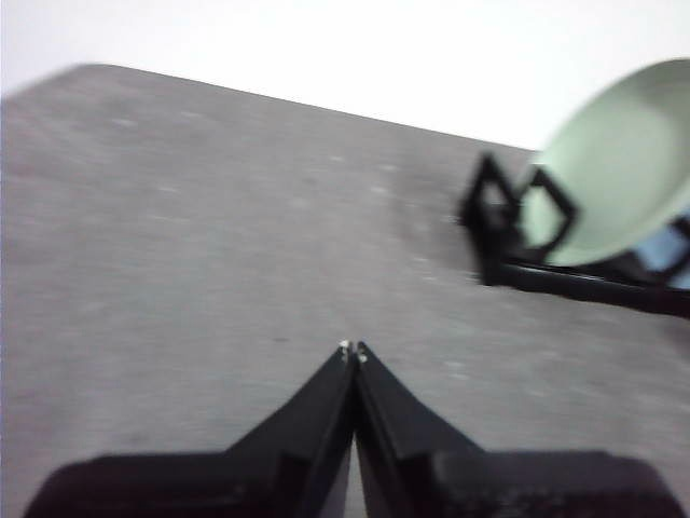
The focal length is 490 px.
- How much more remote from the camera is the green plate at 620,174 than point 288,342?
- About 12 centimeters
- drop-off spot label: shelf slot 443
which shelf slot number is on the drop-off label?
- slot 443
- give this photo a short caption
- gripper over a grey countertop near a dish rack
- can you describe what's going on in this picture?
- a dark gripper points out over a mottled grey surface, with its tips close together near the bottom of the view. off to the right, a pale green plate leans in a black rack, with a bit of something light blue behind the rack's bars. the background past the surface is plain and whitish.
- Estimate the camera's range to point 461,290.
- About 40 centimeters
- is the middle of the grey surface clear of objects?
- yes, it's clear
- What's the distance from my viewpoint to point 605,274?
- About 43 centimeters
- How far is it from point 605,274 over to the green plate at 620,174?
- About 9 centimeters
